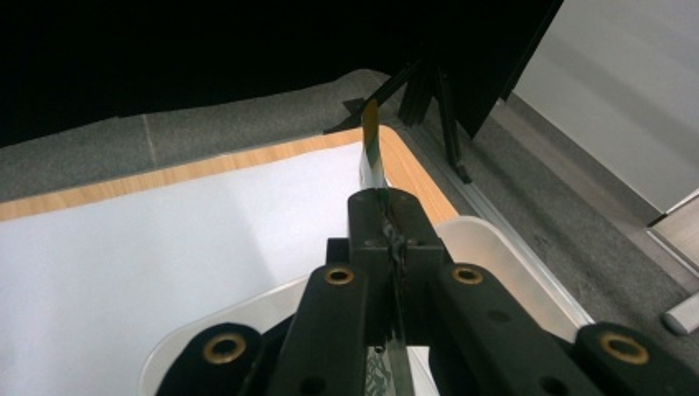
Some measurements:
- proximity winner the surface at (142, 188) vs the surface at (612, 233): The surface at (142, 188)
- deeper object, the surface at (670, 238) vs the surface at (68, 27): The surface at (670, 238)
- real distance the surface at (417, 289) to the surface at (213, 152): 119.4 centimetres
